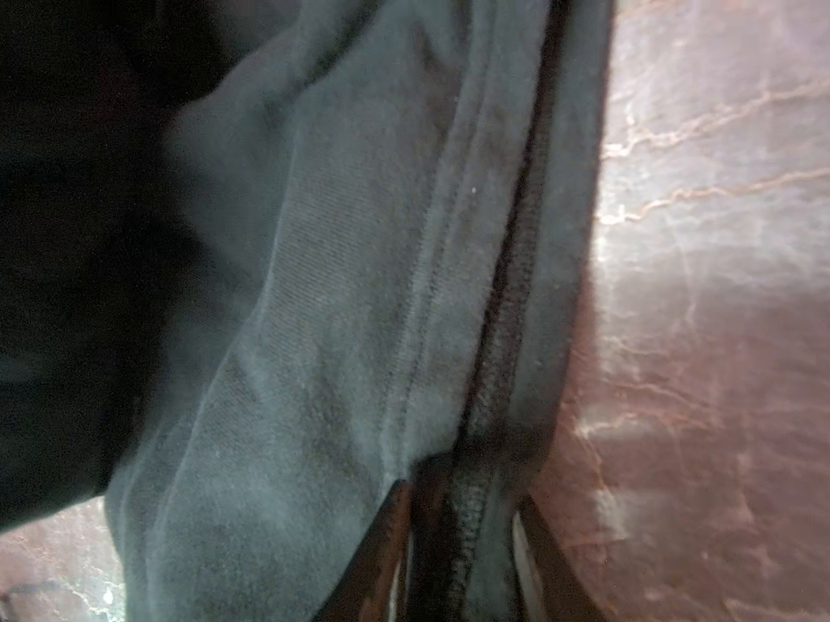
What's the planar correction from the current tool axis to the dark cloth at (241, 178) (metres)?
0.068 metres to the left, 0.070 metres up
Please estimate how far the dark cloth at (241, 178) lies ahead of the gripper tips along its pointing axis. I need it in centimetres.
6.1 centimetres
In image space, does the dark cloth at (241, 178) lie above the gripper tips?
yes
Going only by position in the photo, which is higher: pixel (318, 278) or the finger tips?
pixel (318, 278)
